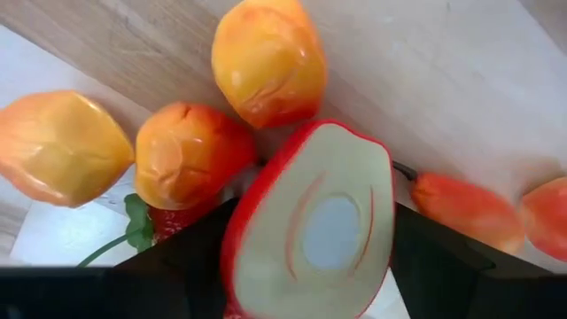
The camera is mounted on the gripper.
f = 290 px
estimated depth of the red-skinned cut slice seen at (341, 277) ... 7.9 cm
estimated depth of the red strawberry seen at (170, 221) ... 8.9 cm
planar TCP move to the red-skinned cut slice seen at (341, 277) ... right: 0.5 cm and down: 0.2 cm
